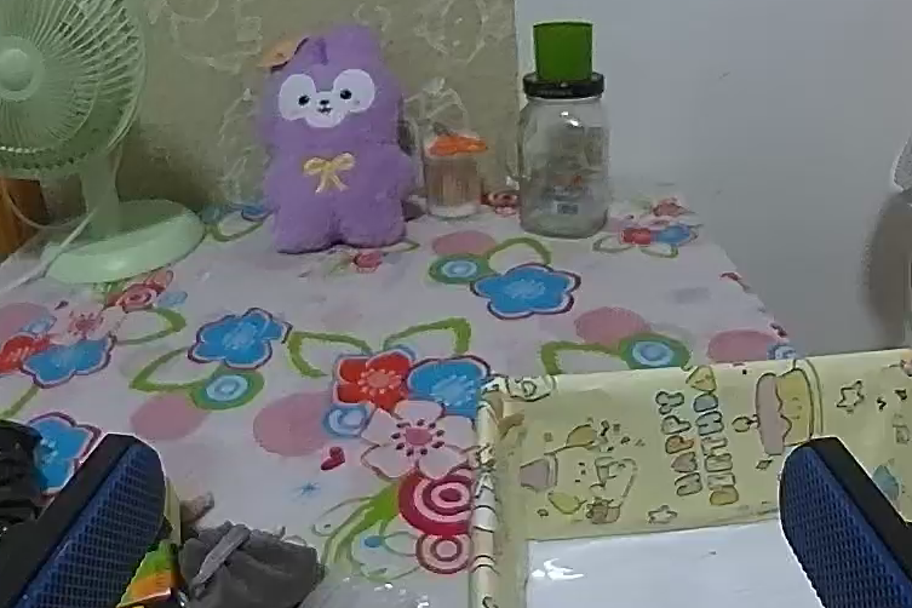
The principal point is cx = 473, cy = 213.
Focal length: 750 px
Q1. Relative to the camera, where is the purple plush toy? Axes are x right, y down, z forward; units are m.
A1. (-0.117, -0.045, 0.659)

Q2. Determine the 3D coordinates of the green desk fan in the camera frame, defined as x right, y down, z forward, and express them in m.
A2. (-0.354, -0.164, 0.507)

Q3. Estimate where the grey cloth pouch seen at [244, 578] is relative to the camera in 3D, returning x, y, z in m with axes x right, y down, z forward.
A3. (-0.096, 0.147, 0.282)

